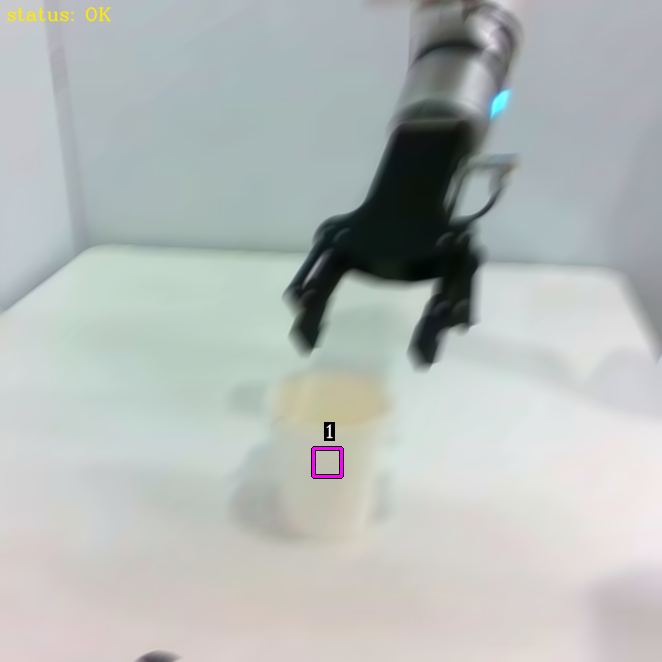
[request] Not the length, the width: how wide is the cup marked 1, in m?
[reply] Around 0.063 m.
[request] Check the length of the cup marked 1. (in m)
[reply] Around 0.098 m.
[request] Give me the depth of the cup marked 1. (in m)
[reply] Around 0.451 m.
